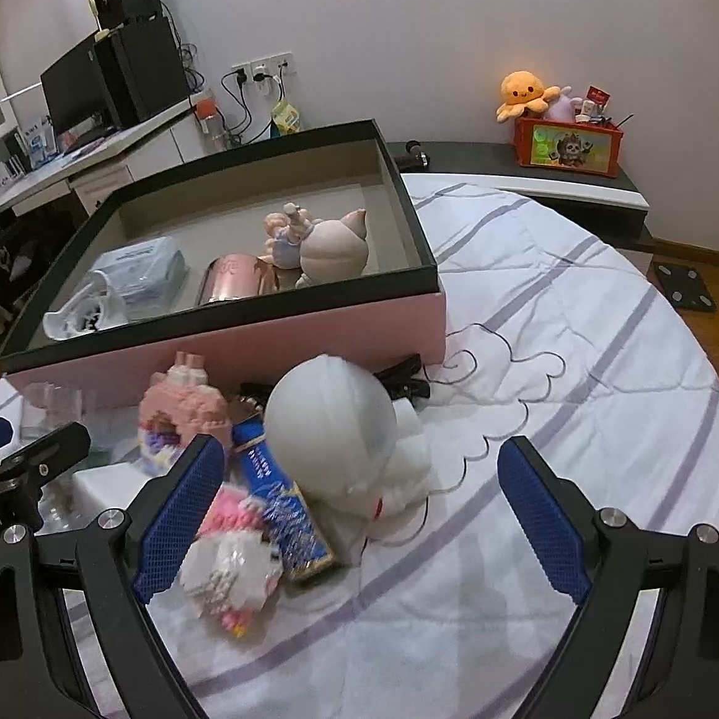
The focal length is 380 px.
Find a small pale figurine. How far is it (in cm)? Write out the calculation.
Position in the image: (336, 250)
Endpoints: (300, 252), (366, 242)
Apparent size = sqrt((366 - 300)^2 + (252 - 242)^2) = 67 px
Real size: about 3.8 cm
Depth = focal length * real size / apparent size = 380 * 3.8 / 67 = 21.6 cm
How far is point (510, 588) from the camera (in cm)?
11.0
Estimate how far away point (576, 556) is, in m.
0.06
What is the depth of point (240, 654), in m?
0.11
